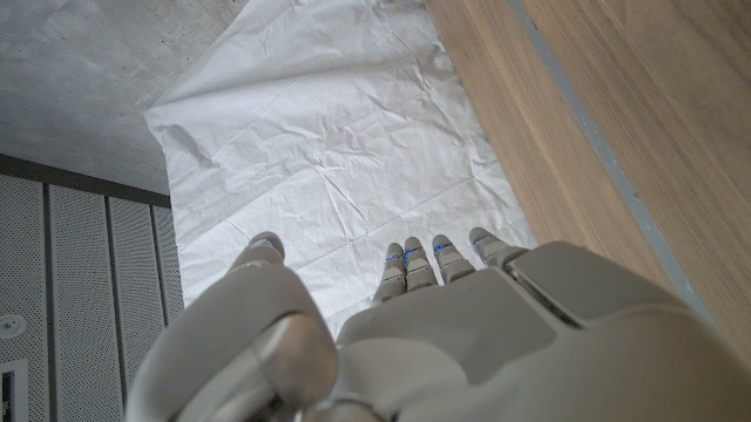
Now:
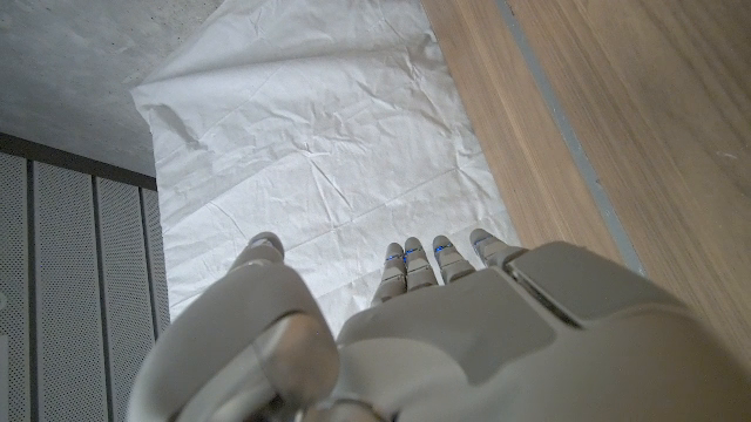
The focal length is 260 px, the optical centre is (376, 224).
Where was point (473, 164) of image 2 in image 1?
[489, 173]
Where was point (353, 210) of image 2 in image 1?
[368, 223]
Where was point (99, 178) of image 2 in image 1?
[111, 198]
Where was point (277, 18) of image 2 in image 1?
[285, 35]
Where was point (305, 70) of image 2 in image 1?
[315, 86]
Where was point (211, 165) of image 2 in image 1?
[224, 183]
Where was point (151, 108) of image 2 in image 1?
[164, 129]
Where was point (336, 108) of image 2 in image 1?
[347, 122]
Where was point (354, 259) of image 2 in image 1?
[372, 273]
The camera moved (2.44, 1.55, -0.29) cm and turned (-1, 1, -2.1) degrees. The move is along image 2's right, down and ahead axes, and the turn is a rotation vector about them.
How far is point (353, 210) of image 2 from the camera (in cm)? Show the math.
In image 1: (368, 223)
Lens distortion: small
Corrected for the turn = (368, 223) rotated by (1, -1, 2.1) degrees = (364, 218)
Shift in x = 364 - 353 = 11 px
Pixels from centre = 364 - 376 = -12 px
Depth = (focal length * move right - pixels from centre * move ahead) / shift = (260 * 2.44 - (-12) * (-0.29)) / 11 = (634.4 - 3.48) / 11 = 630.92 / 11 = 57.4 cm
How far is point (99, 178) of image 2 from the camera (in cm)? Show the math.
In image 1: (111, 198)
Lens distortion: small
Corrected for the turn = (111, 198) rotated by (1, -1, 2.1) degrees = (102, 183)
Shift in y = 183 - 178 = 5 px, too small to triangulate
Estimated depth ~ 125.3 cm
